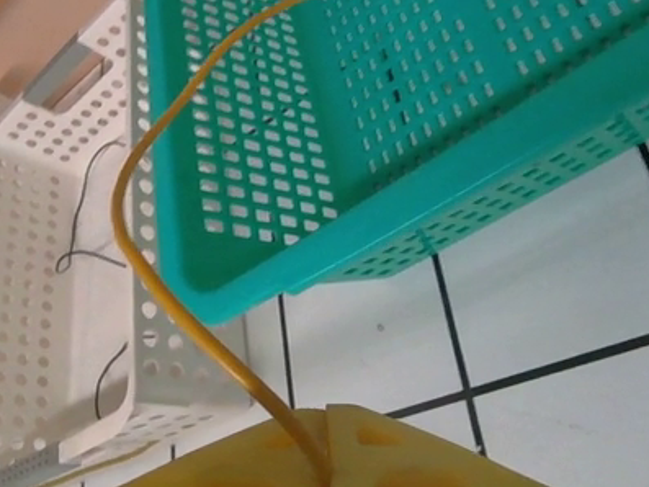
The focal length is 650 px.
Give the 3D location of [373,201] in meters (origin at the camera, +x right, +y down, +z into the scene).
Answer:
(0.015, -0.013, 0.199)

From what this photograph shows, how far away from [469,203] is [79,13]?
47.1 cm

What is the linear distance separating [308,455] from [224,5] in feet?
1.105

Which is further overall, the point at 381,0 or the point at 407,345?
the point at 381,0

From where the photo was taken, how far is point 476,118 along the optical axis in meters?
0.307

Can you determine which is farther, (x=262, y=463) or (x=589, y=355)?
(x=589, y=355)

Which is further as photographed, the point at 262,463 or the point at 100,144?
the point at 100,144

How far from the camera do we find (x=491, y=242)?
0.287 m

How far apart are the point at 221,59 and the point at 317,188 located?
0.287ft

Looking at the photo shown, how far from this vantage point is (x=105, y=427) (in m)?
0.300

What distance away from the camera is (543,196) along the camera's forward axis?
0.277 meters

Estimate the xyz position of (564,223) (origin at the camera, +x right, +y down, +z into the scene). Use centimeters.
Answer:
(9.9, -0.9, 26.7)

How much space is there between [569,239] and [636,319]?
0.041 metres

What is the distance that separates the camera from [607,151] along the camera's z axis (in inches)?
9.61

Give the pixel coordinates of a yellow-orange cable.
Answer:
(131, 247)

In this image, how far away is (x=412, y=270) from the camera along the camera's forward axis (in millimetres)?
312

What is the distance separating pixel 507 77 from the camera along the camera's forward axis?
30.1 centimetres

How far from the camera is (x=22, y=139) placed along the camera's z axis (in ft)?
1.733
